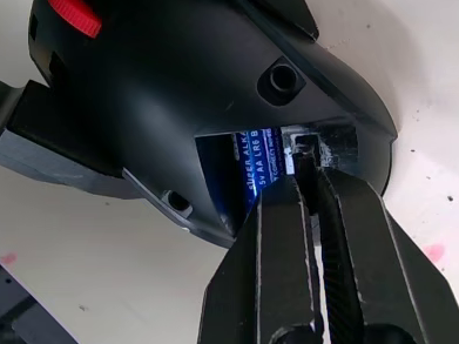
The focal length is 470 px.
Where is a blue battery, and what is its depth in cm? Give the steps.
Pixel: (257, 149)
Edges: (242, 172), (284, 165)
Apparent size = √((284 - 242)² + (172 - 165)²) = 43 px
Physical size ≈ 1.1 cm
Depth = focal length · physical size / apparent size = 470 · 1.1 / 43 = 12.0 cm
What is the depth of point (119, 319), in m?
0.173
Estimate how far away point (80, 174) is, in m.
0.122
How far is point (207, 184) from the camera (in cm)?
11.2
